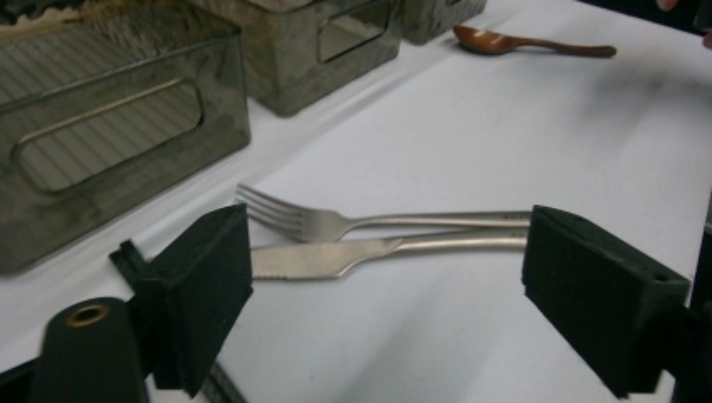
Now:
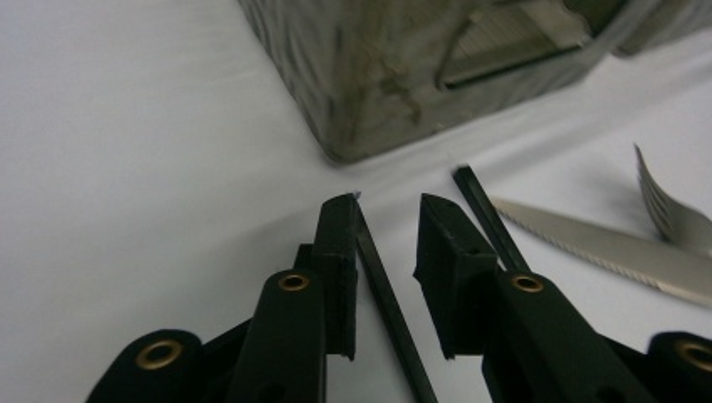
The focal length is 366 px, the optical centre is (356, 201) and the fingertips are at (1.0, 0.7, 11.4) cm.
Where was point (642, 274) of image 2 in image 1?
[275, 272]
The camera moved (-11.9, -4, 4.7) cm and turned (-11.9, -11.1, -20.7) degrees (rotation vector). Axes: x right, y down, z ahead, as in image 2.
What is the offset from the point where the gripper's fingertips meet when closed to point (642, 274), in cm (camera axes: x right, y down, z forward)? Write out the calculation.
Match in image 1: (275, 272)
Lens distortion: small
Without the rotation = (275, 272) rotated by (11.9, 11.1, 20.7) degrees = (341, 176)
Disparity in x = 341 - 642 = -301 px
Pixels from centre = 341 - 356 = -15 px
Depth = (focal length · move right - pixels from centre · move ahead) / disparity = (366 · (-11.9) - (-15) · 4.7) / (-301) = (-4355.4 - (-70.5)) / (-301) = -4284.9 / (-301) = 14.2 cm
Right of the camera = (x - centre x) · depth / focal length = (642 - 356) · 14.2 / 366 = 11.1 cm
Down from the camera = (y - centre y) · depth / focal length = (274 - 201) · 14.2 / 366 = 2.8 cm
From the fingertips = (right, down, depth) - fingertips = (11.1, 2.8, 14.2) - (1.0, 0.7, 11.4) = (10.1, 2.1, 2.8) cm
Would closing now pinch that exact spot? no
